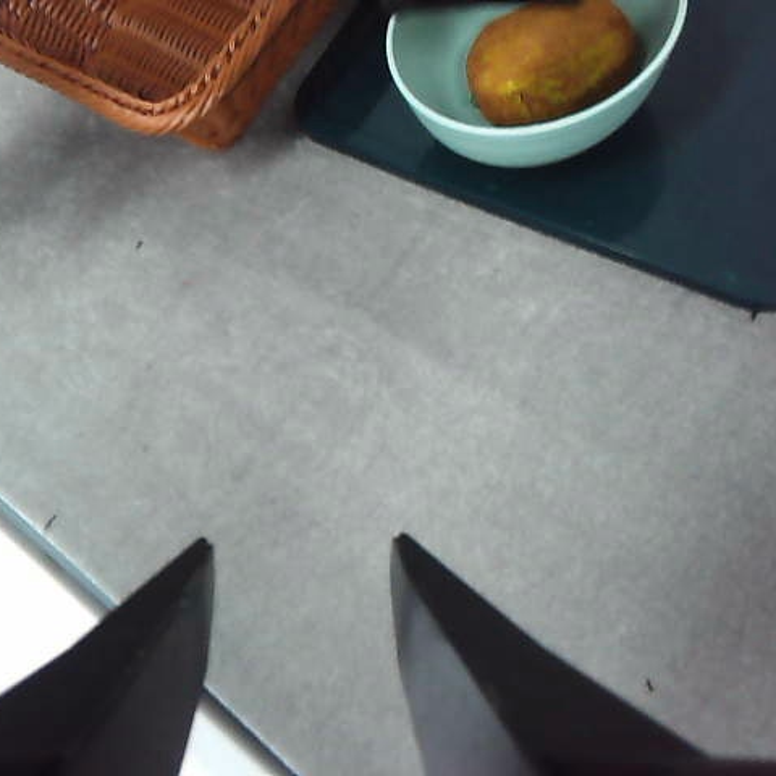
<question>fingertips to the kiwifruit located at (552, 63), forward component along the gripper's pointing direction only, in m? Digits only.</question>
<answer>0.228</answer>
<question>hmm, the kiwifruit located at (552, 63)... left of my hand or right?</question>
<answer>right</answer>
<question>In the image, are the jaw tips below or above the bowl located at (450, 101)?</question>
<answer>below</answer>
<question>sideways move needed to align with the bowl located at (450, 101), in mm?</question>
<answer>71 to the right</answer>
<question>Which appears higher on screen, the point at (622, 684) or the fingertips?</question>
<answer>the fingertips</answer>
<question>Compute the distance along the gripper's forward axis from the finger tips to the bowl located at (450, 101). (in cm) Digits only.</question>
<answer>26.9</answer>
